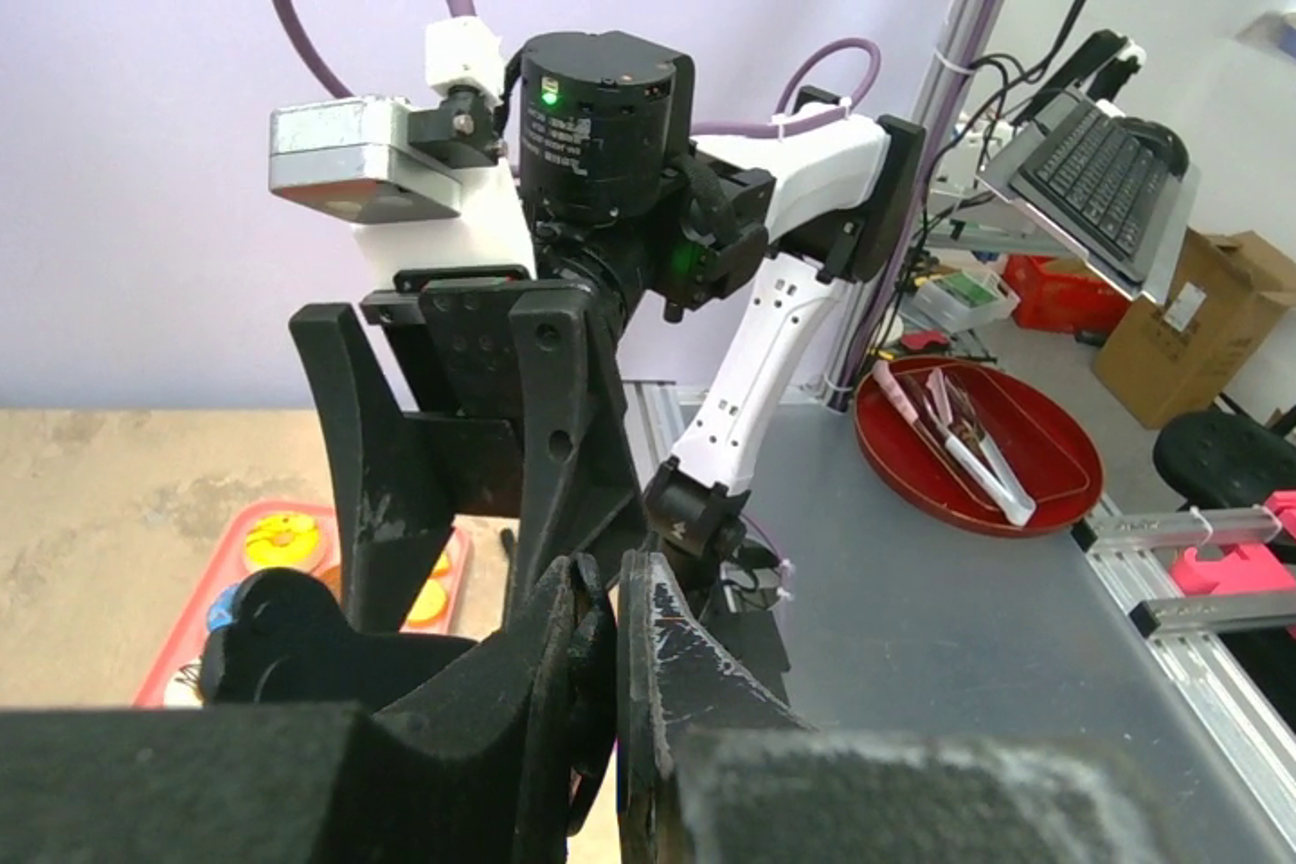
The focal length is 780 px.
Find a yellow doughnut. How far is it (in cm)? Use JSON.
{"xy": [285, 540], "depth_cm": 69.0}
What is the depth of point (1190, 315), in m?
2.320
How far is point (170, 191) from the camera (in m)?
0.715
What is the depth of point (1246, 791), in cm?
67.2
